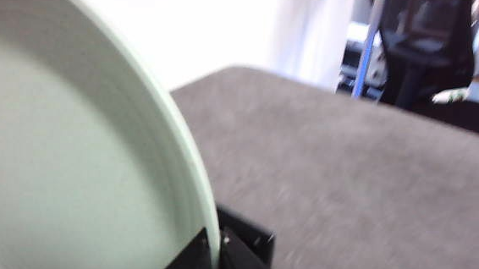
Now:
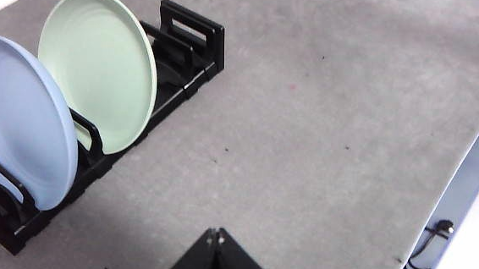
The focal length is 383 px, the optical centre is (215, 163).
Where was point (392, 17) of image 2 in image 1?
out of view
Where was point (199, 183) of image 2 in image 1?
out of view
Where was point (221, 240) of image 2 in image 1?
on the gripper
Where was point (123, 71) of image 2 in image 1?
out of view
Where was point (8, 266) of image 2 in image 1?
out of view
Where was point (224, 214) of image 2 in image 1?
out of view
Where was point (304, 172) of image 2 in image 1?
out of view
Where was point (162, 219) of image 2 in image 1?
out of view
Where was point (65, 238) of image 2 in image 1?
out of view
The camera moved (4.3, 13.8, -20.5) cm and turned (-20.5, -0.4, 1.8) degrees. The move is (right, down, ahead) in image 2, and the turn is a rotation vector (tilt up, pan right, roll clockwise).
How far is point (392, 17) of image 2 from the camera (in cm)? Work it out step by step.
Match in image 1: out of view, so can't triangulate
Depth by eye ≈ 68.7 cm
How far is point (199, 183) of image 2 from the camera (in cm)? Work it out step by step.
Match in image 1: out of view, so can't triangulate
Depth by eye ≈ 49.8 cm
